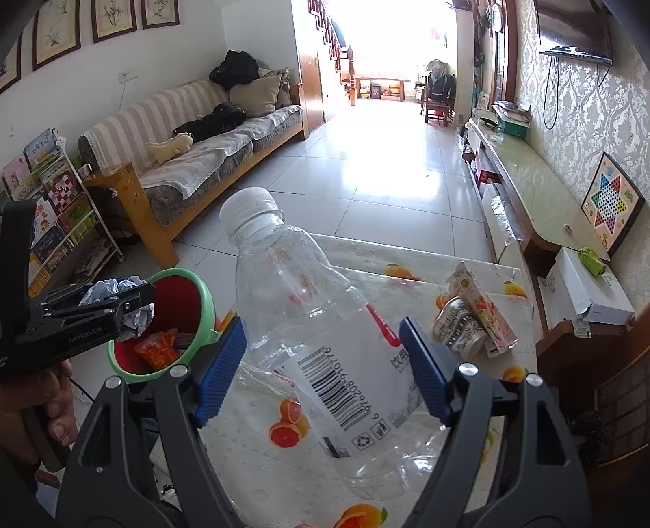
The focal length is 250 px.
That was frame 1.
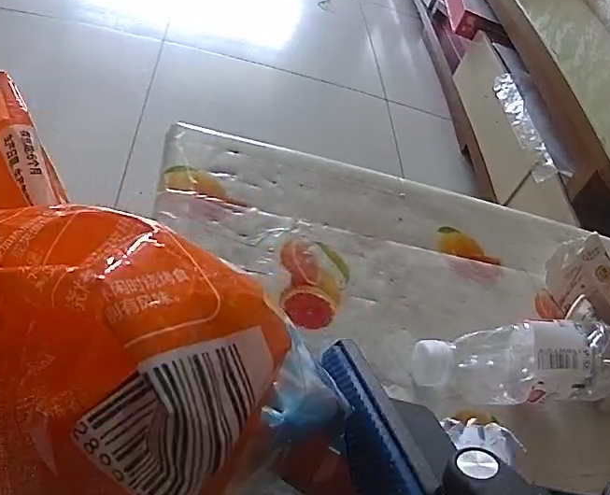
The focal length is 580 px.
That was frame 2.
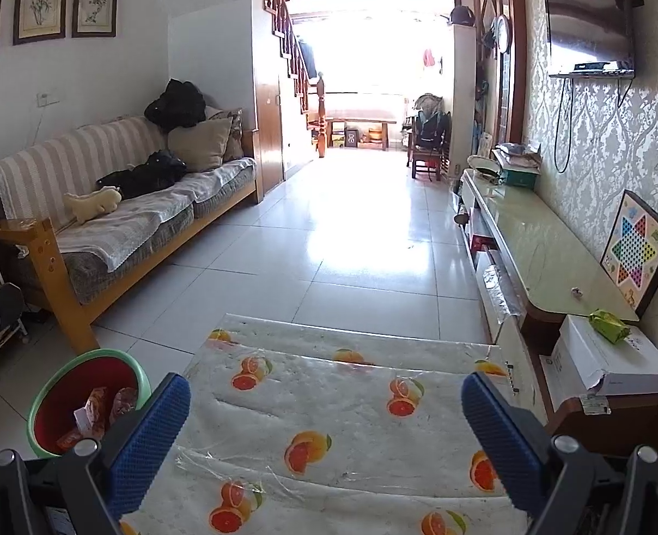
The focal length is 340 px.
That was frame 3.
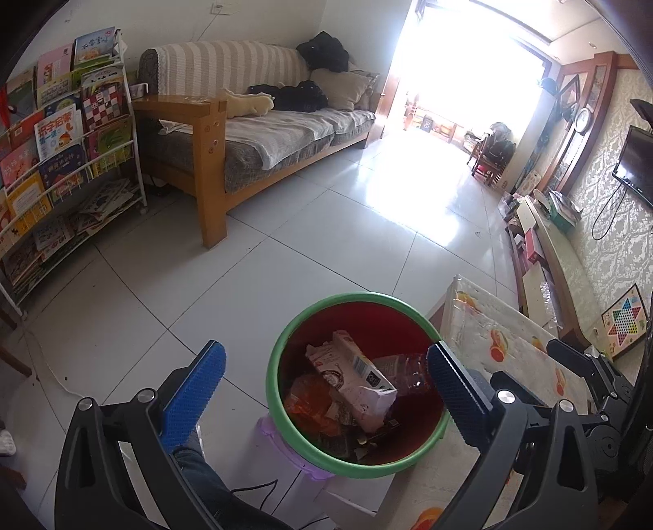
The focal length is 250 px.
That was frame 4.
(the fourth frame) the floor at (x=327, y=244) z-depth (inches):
45
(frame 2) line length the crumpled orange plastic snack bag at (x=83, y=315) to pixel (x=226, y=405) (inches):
1
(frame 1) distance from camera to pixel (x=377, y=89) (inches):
159
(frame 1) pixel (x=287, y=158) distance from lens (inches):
79
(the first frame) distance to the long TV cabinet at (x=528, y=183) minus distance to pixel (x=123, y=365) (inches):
18
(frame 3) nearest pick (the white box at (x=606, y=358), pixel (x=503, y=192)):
white box at (x=606, y=358)
